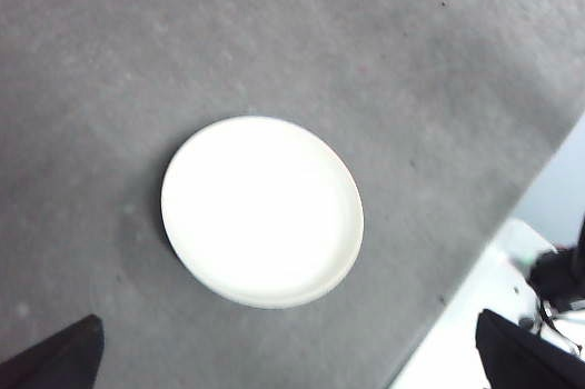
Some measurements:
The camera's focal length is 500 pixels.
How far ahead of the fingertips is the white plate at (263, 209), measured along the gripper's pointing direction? 37.9 cm
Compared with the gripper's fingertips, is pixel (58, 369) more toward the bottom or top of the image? bottom
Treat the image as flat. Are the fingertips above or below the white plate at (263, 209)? below
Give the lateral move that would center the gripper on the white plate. left: 3.1 cm
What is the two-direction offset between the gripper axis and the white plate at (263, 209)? left: 3.1 cm; down: 11.5 cm
